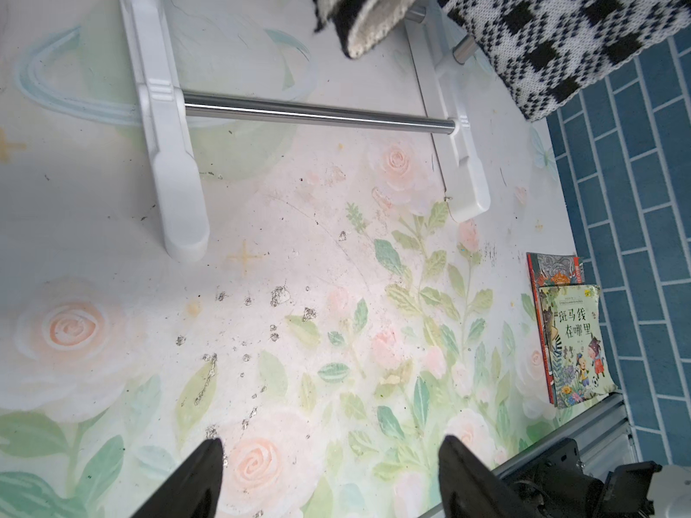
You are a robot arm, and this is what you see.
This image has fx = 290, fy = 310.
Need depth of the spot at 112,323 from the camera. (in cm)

21.6

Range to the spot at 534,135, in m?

0.603

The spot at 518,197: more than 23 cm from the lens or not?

yes

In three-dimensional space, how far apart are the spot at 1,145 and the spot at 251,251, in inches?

7.5

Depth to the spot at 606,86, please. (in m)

0.593

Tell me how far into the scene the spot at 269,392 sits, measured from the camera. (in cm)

26.4

